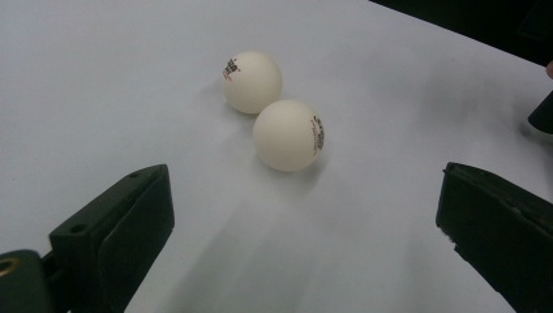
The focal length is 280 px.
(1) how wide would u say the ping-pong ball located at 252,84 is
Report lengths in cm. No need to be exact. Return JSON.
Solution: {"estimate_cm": 4}
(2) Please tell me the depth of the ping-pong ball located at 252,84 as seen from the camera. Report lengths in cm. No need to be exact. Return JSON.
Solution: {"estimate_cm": 17}
